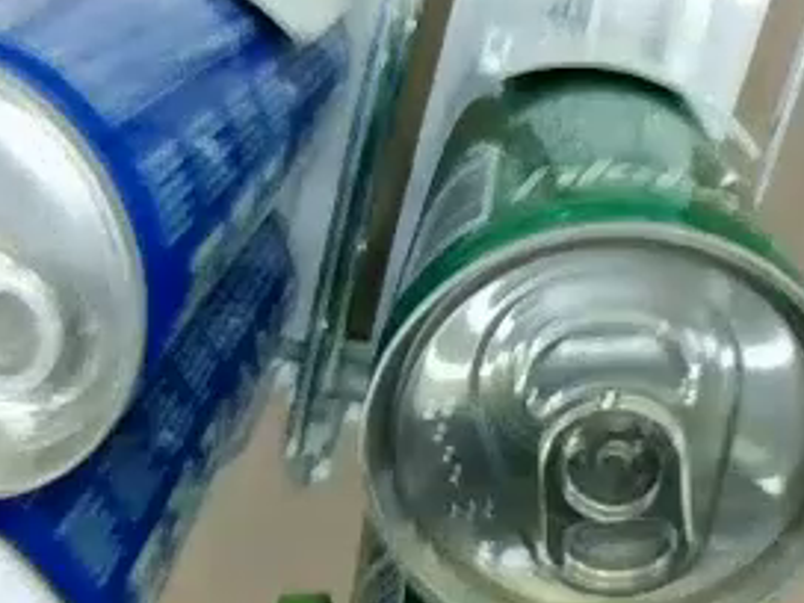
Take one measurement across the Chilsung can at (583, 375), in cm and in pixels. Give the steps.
Actual size ~ 4.2 cm
Edges: (373, 503), (778, 258)
Size in the image = sqrt((778 - 373)**2 + (503 - 258)**2) = 473 px
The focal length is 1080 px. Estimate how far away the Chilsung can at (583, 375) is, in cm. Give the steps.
Distance = focal length * actual size / size in the image = 1080 * 4.2 / 473 = 9.6 cm
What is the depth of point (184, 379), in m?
0.167
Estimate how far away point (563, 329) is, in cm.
9.5
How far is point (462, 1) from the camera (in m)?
0.219
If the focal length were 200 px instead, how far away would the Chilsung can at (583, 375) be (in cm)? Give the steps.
Distance = focal length * actual size / size in the image = 200 * 4.2 / 473 = 1.8 cm
